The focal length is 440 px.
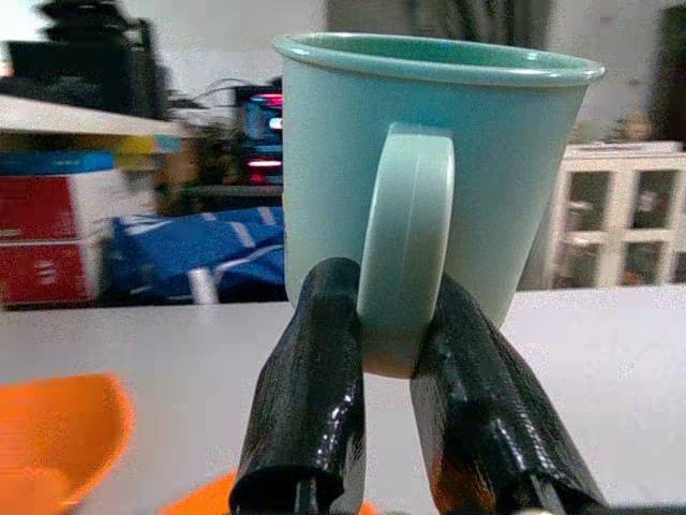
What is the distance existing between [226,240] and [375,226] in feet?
2.22

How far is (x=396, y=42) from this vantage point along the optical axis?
14.8 cm

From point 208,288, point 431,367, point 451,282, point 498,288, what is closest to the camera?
point 431,367

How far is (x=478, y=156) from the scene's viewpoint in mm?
90

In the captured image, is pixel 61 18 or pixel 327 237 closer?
pixel 327 237

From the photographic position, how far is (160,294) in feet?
2.35

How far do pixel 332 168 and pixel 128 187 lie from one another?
2.978 feet

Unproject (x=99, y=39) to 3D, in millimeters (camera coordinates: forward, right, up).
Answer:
(880, -501, 432)

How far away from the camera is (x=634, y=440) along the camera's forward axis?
35.6cm

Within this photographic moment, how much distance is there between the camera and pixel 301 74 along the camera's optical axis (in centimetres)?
9.9

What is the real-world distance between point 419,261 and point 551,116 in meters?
0.05

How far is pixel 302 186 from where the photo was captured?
112mm

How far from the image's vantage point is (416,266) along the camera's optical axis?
0.225ft

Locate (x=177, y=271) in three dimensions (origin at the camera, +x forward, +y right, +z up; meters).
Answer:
(0.677, -0.262, -0.031)

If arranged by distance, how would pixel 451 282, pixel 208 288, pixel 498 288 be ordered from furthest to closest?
pixel 208 288
pixel 498 288
pixel 451 282

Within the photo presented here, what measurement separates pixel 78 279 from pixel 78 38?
1.671 feet

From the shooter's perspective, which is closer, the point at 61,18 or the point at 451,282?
the point at 451,282

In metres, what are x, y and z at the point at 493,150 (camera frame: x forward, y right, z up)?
(0.090, 0.031, 0.021)

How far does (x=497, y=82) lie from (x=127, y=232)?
0.74 metres

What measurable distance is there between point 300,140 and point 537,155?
0.182 feet

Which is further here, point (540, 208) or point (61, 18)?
point (61, 18)

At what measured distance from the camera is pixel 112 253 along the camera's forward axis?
0.75m

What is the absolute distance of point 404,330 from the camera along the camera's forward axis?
7.3 centimetres
